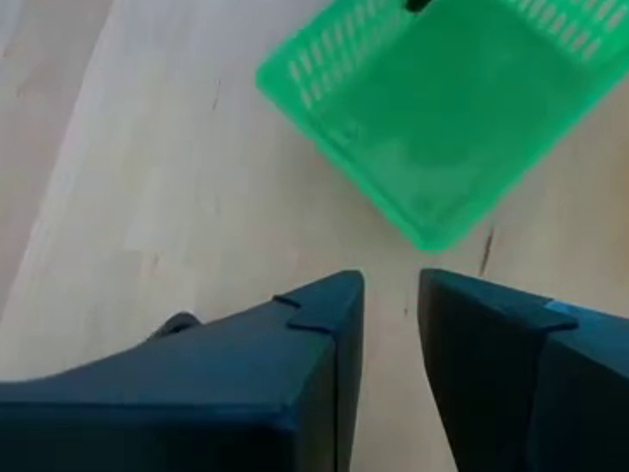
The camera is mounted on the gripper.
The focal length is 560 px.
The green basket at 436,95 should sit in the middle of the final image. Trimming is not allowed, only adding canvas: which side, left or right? right
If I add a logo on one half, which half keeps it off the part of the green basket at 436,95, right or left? left
